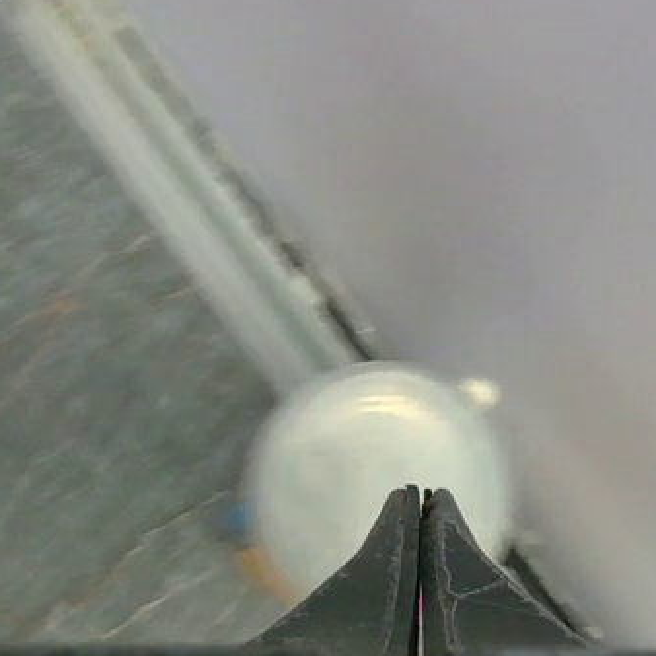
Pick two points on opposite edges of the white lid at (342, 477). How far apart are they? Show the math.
True size ~ 6.4 cm
Opposite edges: (250, 496), (498, 446)
Size in the image = sqrt((498 - 250)**2 + (496 - 446)**2) = 253 px
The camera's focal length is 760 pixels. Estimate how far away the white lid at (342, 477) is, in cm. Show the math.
Depth = focal length * true size / size in the image = 760 * 6.4 / 253 = 19.2 cm
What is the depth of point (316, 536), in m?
0.18
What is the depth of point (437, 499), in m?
0.14
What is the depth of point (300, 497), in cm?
18.1
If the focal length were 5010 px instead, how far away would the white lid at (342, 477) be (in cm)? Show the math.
Depth = focal length * true size / size in the image = 5010 * 6.4 / 253 = 126.7 cm
